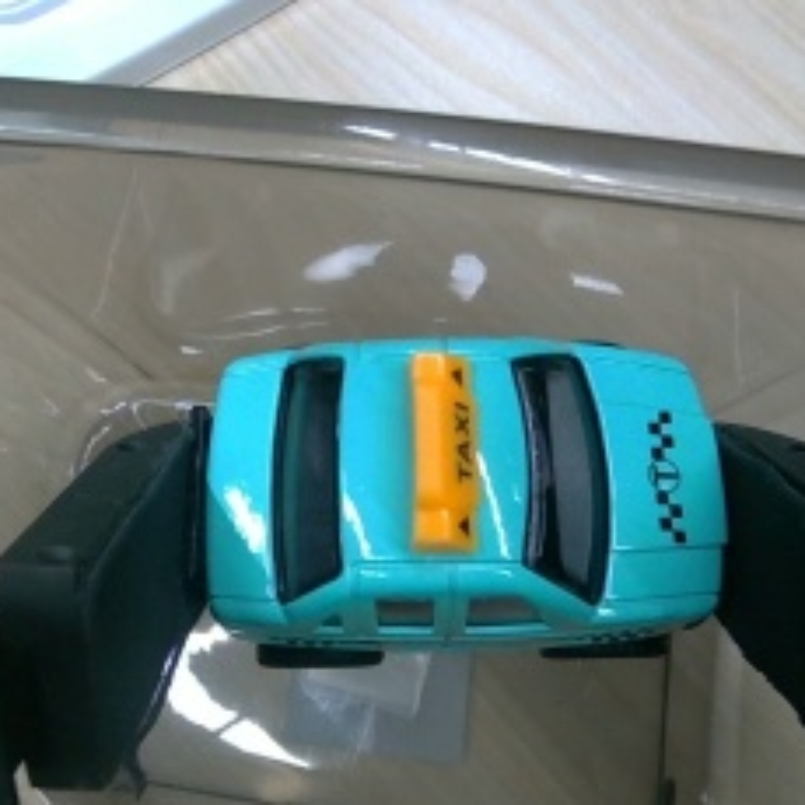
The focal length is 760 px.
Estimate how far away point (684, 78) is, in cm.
24.6
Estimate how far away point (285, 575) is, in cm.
8.4
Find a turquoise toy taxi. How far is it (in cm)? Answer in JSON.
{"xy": [460, 488], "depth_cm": 8.2}
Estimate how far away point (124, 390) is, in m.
0.23
